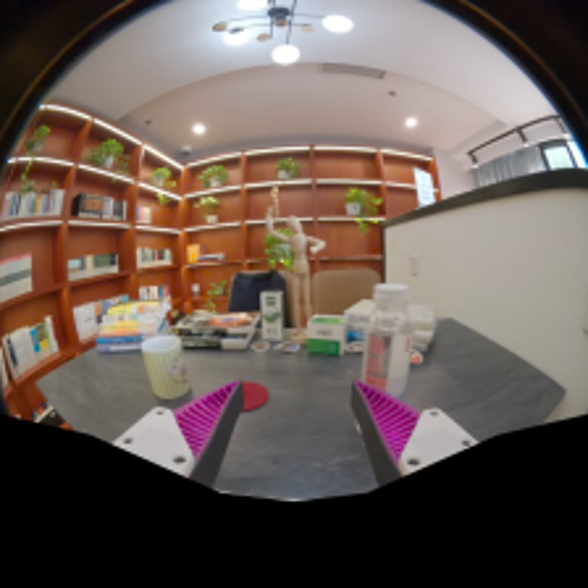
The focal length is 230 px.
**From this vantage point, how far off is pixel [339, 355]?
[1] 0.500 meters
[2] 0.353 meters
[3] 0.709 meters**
[1]

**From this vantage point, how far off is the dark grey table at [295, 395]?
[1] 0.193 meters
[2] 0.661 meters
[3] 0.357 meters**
[3]

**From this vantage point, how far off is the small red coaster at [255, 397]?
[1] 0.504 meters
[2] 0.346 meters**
[2]

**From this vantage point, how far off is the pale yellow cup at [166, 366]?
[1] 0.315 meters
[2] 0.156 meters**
[1]

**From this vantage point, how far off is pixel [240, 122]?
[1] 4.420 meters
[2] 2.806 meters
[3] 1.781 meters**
[3]

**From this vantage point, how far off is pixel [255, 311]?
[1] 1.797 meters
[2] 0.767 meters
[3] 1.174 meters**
[3]

